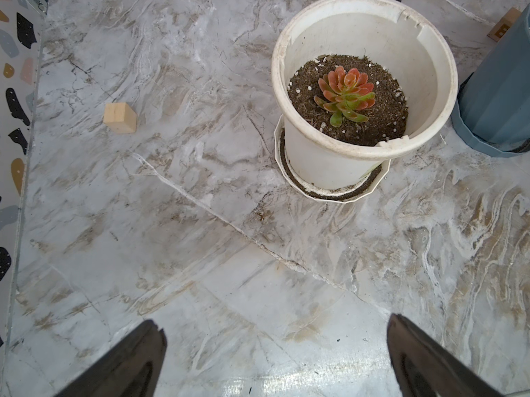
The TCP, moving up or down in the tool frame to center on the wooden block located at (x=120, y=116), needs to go 38 millimetres up.
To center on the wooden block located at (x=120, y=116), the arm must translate left.
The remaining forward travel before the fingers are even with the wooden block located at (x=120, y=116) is 279 millimetres.
